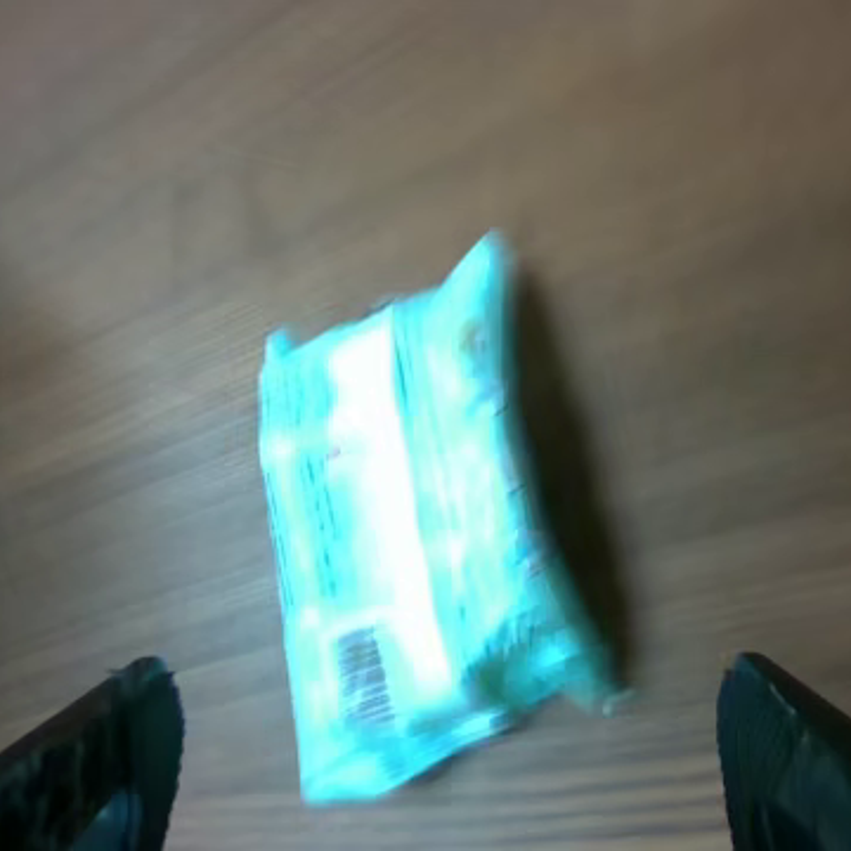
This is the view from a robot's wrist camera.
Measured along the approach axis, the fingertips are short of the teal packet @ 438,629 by 0.066 metres.
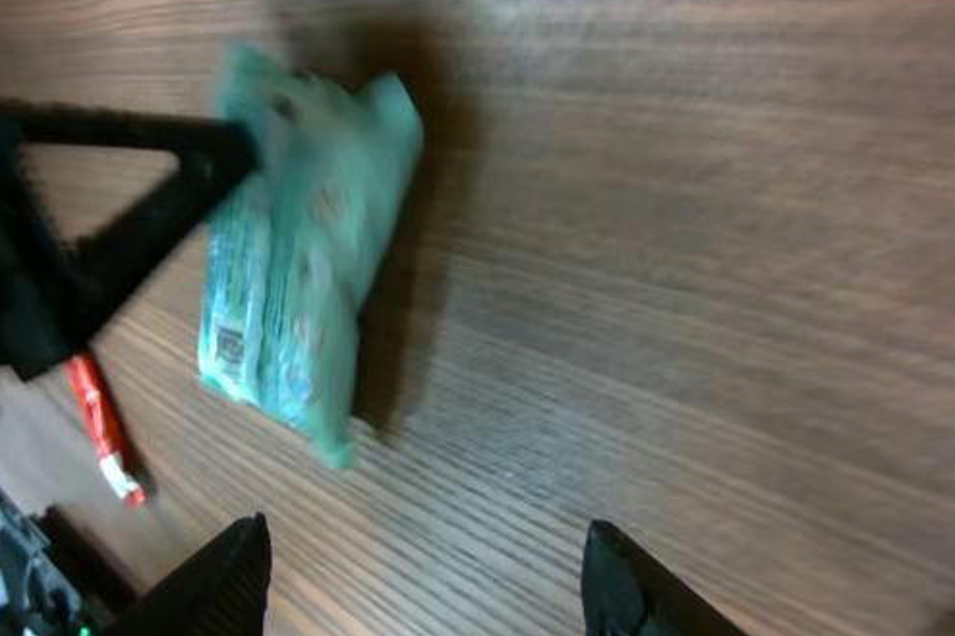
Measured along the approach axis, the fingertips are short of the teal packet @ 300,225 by 0.100 metres.
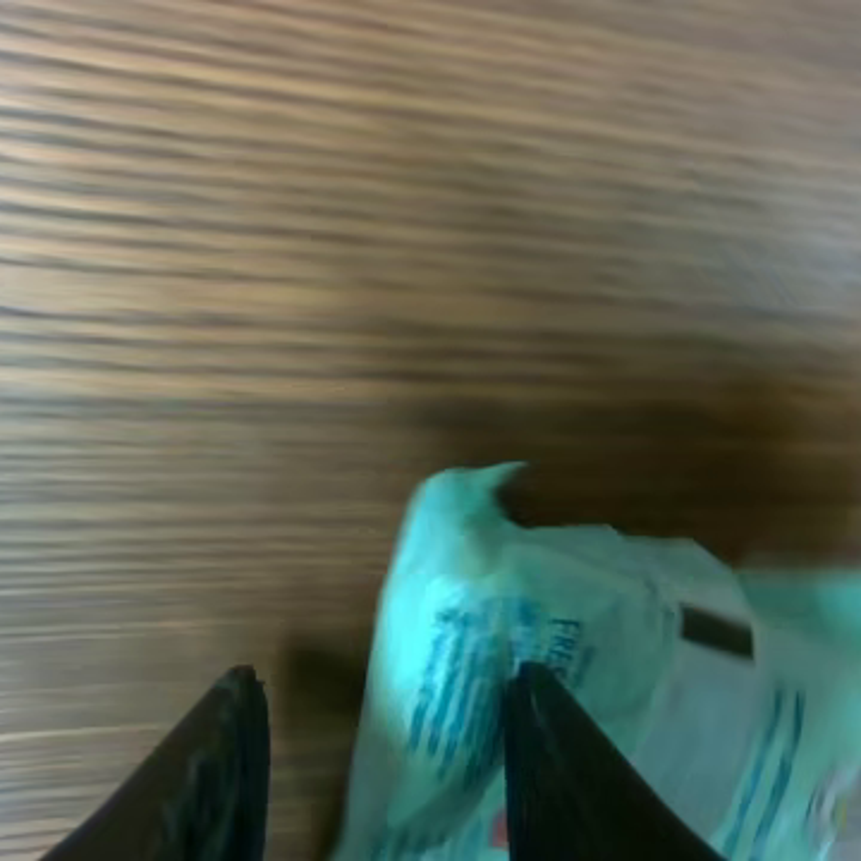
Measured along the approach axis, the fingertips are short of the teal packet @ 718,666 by 0.008 metres.
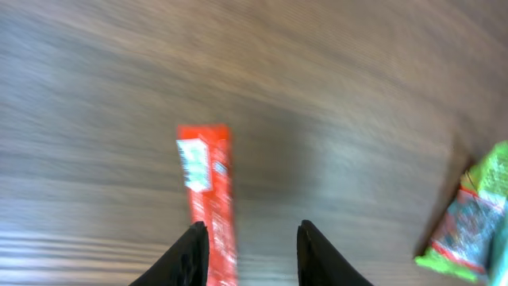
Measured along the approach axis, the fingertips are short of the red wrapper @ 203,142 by 0.093 metres.
